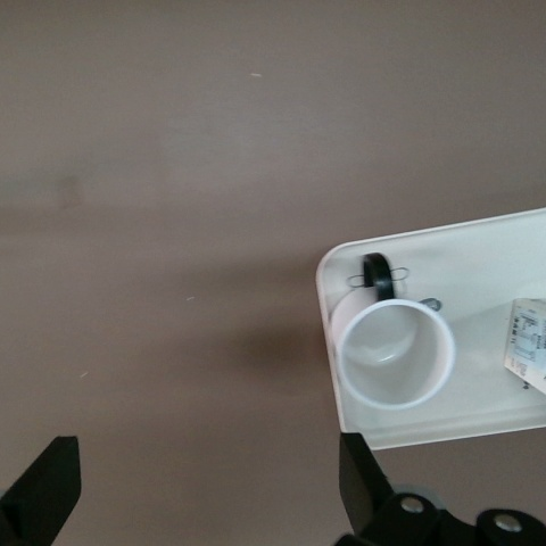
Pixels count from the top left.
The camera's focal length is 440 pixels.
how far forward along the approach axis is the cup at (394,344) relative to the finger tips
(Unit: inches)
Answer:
I'd say 11.0 in.
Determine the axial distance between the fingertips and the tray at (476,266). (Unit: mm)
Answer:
267 mm from the fingertips.
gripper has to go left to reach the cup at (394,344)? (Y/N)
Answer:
N.
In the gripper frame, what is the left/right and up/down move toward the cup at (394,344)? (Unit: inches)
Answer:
To line the gripper up with the cup at (394,344) in its own frame, it should move 6.5 in to the right and 1.1 in down.
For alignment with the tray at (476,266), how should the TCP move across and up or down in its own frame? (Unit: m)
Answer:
Go 0.239 m to the right and 0.050 m up.
